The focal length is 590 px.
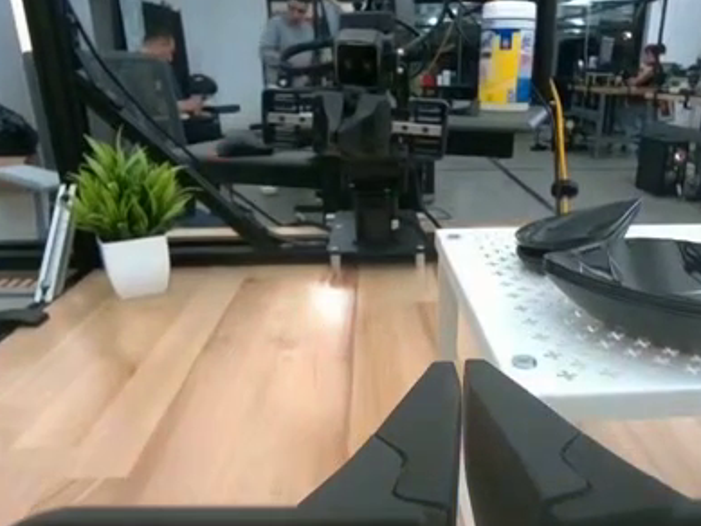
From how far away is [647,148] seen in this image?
4.94m

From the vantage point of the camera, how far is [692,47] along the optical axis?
498.0 centimetres

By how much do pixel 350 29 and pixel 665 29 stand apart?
223.11 inches

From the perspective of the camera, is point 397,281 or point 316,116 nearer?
point 316,116

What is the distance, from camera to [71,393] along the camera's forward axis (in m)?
0.47

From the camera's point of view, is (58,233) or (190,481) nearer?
(190,481)

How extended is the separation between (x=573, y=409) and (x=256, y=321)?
1.401 ft

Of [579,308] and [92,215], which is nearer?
[579,308]

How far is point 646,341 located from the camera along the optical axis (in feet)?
0.73

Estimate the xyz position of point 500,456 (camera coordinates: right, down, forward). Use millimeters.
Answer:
(20, 26, 76)

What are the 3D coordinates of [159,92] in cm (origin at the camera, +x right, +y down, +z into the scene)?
(-53.4, -48.1, 173.2)

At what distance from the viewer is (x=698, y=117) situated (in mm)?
4951

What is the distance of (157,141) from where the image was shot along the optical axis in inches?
28.12

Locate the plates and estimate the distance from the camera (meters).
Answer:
[683,280], 0.220 meters

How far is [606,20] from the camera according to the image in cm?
540.5

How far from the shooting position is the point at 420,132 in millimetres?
583

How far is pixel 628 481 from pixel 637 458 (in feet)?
1.18

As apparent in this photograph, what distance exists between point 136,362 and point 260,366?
10.7 cm
